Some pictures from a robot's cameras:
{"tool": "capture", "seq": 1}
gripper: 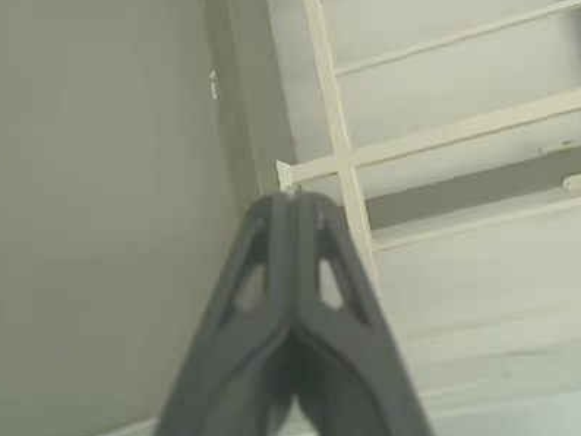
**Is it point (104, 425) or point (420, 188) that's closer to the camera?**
point (104, 425)

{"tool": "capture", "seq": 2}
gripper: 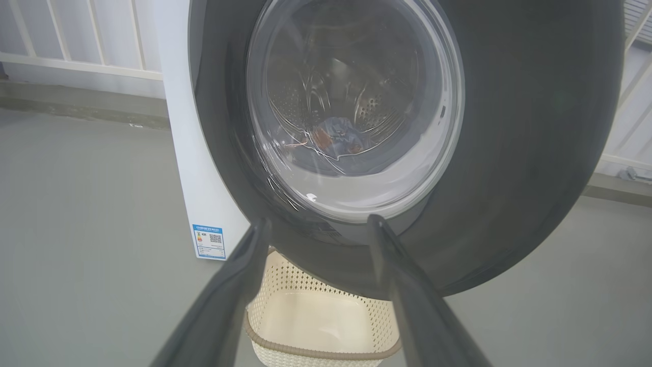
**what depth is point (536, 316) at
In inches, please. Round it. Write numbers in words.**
twenty-seven inches

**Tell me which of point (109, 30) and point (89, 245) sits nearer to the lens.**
point (89, 245)

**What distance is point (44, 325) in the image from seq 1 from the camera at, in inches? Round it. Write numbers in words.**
thirty-eight inches

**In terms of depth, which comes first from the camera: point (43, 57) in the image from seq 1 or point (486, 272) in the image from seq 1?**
point (43, 57) in the image from seq 1

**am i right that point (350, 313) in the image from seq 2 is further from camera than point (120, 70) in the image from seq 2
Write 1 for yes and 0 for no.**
0

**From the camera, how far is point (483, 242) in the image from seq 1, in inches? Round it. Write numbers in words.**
sixty inches

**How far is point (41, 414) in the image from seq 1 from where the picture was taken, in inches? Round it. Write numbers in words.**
thirty-six inches

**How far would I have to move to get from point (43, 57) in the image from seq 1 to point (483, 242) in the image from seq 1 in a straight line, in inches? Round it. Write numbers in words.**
thirty-seven inches

